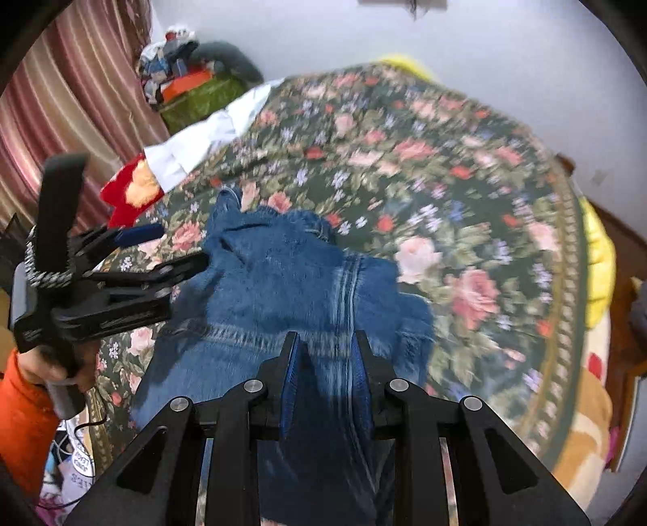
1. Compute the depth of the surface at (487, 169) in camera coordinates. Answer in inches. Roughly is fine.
Around 11 in.
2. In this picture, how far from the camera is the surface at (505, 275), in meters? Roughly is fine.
Around 0.20 m.
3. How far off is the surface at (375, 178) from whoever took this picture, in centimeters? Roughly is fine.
Around 27 cm.
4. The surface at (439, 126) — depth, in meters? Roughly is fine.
Around 0.38 m.
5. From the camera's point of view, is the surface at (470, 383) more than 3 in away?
Yes.
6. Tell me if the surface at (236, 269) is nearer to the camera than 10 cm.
No.
